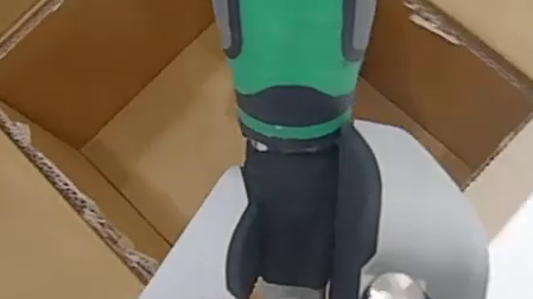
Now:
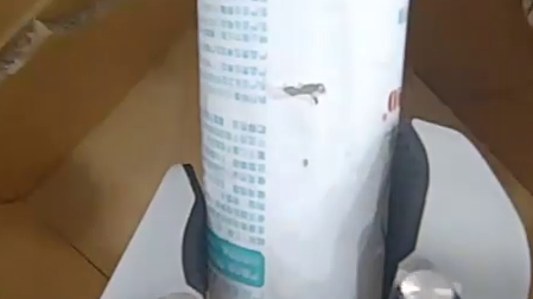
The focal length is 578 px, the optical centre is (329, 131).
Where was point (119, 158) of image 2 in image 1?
[132, 174]
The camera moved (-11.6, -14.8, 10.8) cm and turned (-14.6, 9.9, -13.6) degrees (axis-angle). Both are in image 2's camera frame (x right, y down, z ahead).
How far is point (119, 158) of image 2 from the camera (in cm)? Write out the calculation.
Match in image 1: (132, 174)
Lens distortion: small
With the camera's turn undone = (132, 174) rotated by (14.6, -9.9, 13.6) degrees = (19, -42)
Disparity in y = -42 − 158 = -200 px
Pixels from centre = -42 − 131 = -173 px
Depth = (focal length × move down − pixels from centre × move ahead) / disparity = (578 × (-14.8) − (-173) × 10.8) / (-200) = (-8554.4 − (-1868.4)) / (-200) = -6686 / (-200) = 33.4 cm
